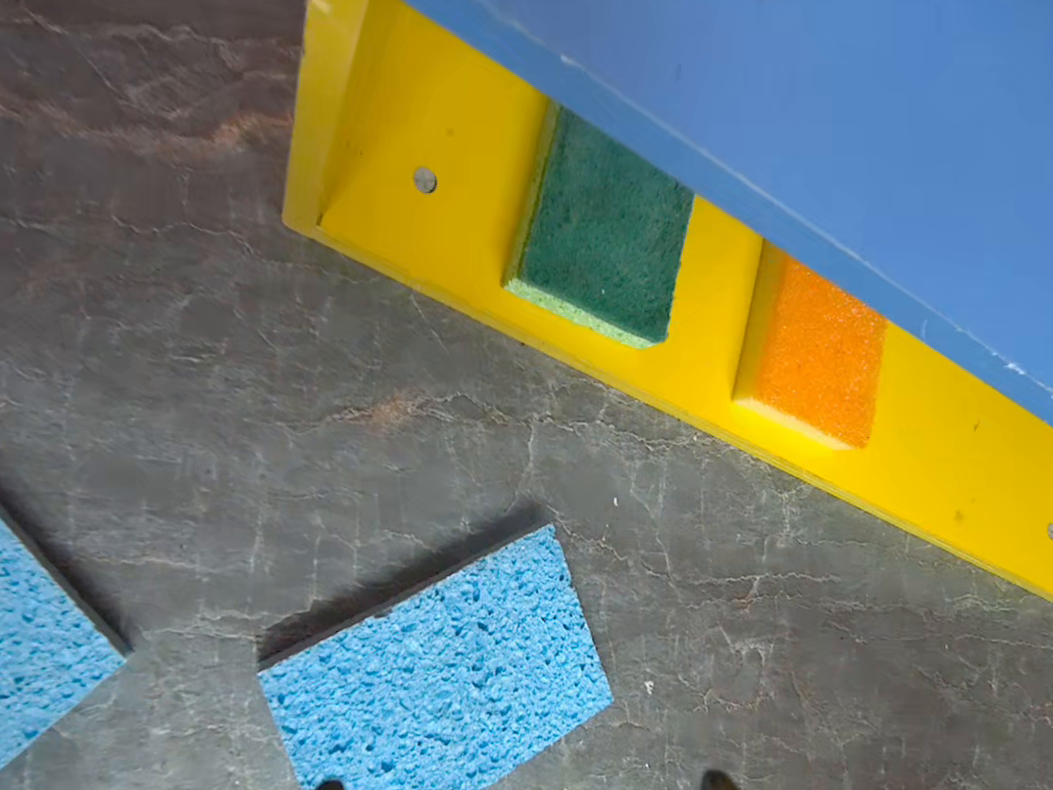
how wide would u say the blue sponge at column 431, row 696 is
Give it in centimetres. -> 7.4
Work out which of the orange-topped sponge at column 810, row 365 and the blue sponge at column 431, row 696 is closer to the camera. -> blue sponge
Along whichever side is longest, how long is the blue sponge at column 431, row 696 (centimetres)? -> 11.8
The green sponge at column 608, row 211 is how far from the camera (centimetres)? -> 26.5
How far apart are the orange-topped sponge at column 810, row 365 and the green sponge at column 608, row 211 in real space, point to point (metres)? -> 0.121
